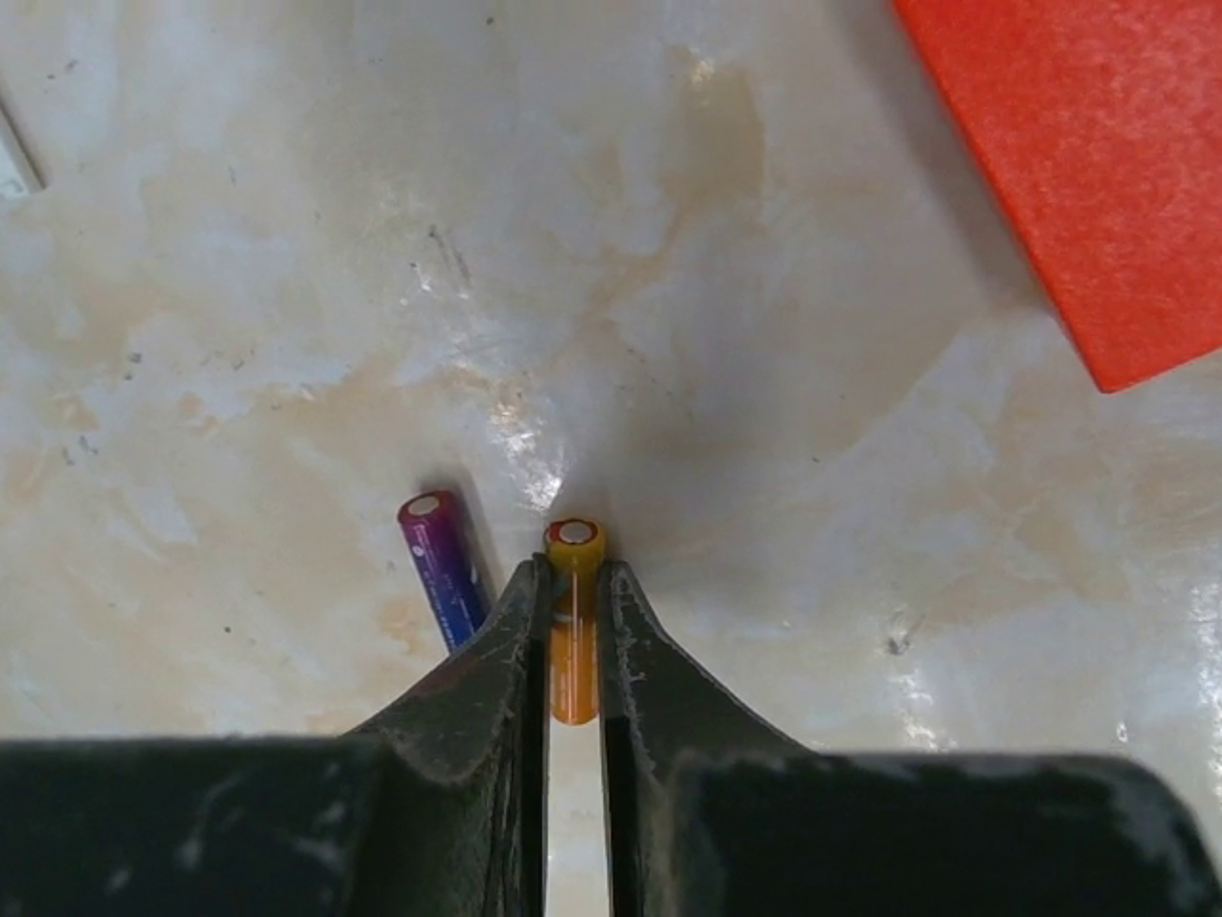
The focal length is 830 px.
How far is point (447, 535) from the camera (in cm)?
14.8
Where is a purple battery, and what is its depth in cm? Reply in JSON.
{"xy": [430, 514], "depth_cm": 14.5}
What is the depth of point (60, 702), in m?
0.22
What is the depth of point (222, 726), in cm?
20.6
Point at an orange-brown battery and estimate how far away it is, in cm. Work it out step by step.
Position in the image: (575, 539)
Edge pixels: (575, 518), (575, 725)
Span in the image = 725 − 518 = 207 px
Actual span ≈ 3.5 cm
Distance from the camera = focal length × actual span ÷ span in the image = 830 × 3.5 ÷ 207 = 14.0 cm
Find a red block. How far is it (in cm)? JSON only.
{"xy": [1133, 113], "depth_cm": 7.6}
